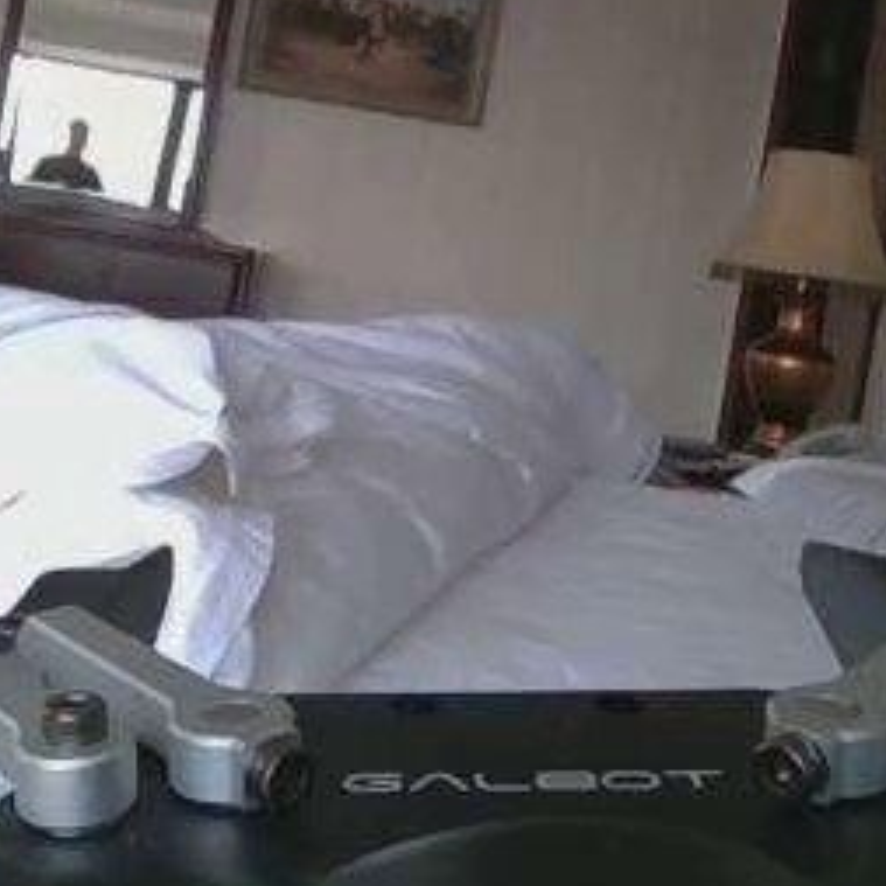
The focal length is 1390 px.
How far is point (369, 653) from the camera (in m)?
1.114
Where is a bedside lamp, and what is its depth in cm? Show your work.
Position in the image: (810, 229)
Edge pixels: (781, 150), (827, 391)
Size in the image = √((827 - 781)² + (391 - 150)²) = 245 px
Real size ≈ 56.8 cm
Distance = focal length · real size / size in the image = 1390 · 56.8 / 245 = 322.3 cm
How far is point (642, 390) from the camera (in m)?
4.511
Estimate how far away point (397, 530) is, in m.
1.252
